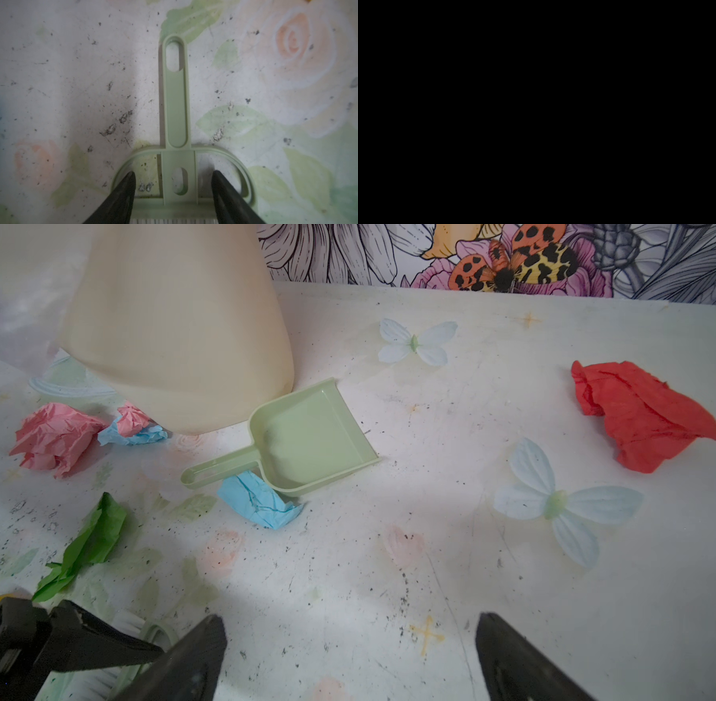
Query: What forward advance puts the fingertips level with the pale green brush @ (x=176, y=97) (inches)?
Result: 1.2
Query: Could you work out how far sideways the hand must move to line up with the pale green brush @ (x=176, y=97) (inches)?
Result: 0.1 to the right
Query: Which way, up or down in its own camera frame, should the end effector shift to point directly at the pale green brush @ (x=176, y=97)?
Result: up
